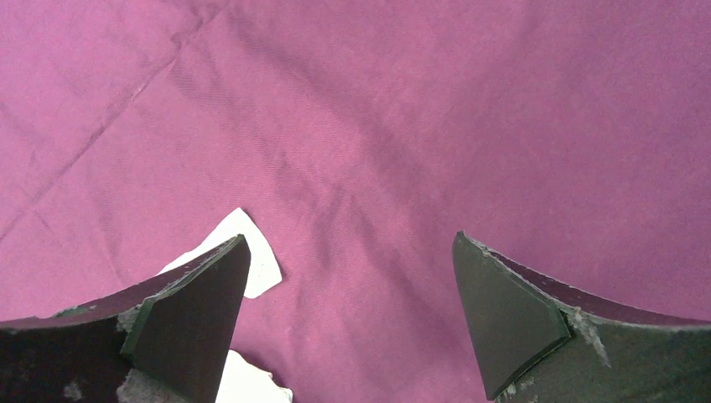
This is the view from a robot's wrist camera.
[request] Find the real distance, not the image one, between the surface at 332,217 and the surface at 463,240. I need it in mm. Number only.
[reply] 117
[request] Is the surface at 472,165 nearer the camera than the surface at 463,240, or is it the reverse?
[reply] surface at 463,240
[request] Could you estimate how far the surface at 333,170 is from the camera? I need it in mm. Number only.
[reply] 242
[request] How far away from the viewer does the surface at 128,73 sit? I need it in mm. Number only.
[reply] 279
